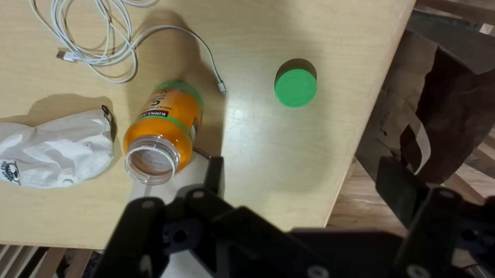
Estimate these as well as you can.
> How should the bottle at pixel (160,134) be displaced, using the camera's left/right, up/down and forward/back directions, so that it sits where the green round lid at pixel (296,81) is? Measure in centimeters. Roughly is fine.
Right: 19 cm, up: 9 cm, forward: 11 cm
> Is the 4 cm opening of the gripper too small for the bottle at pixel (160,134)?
Yes
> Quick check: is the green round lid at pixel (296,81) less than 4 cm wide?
No
